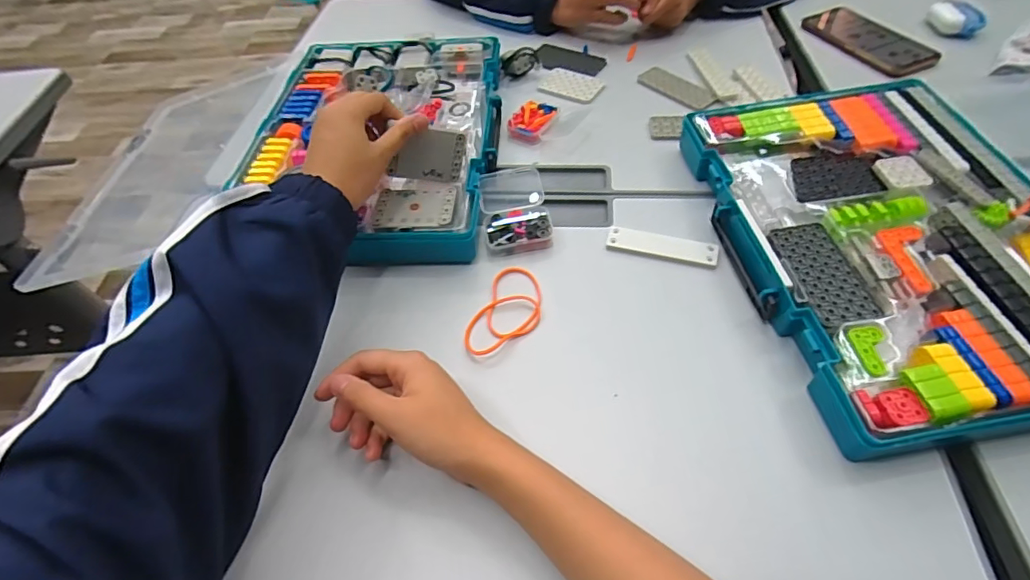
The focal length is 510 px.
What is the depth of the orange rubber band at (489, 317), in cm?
45.3
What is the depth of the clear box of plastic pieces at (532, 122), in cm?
61.2
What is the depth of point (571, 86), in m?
0.659
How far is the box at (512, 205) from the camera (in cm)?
51.8
